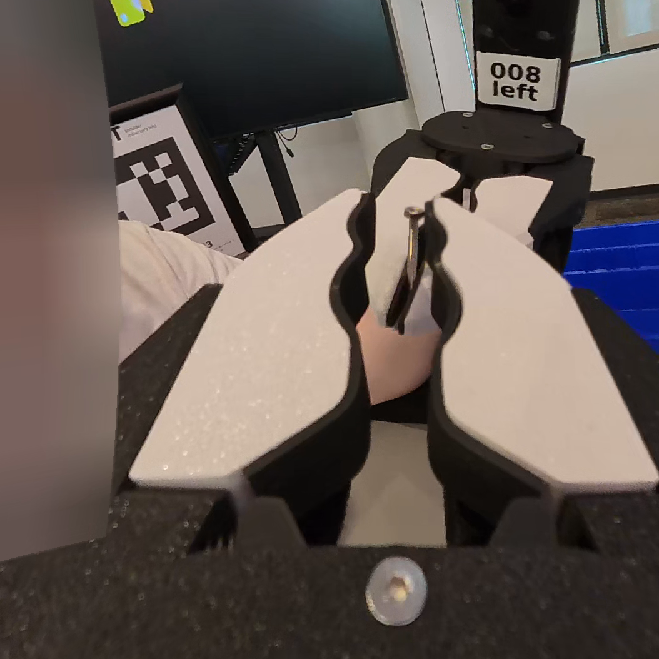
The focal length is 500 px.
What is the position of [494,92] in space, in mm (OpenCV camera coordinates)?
(82, -118, 222)

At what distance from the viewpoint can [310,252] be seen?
102 mm

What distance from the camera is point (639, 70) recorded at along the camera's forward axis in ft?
7.033

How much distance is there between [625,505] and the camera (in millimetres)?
60

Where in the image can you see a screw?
(412, 241)

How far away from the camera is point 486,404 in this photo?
72 mm

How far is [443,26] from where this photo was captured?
2.451 meters

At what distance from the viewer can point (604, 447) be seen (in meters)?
0.066

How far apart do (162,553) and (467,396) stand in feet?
0.136

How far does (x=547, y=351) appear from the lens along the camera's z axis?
0.078 metres

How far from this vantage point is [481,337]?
81 mm

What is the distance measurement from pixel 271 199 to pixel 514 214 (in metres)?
3.458

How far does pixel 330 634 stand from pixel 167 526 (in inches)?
0.91

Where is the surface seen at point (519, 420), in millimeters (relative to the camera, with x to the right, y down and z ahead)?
(27, 12, 70)
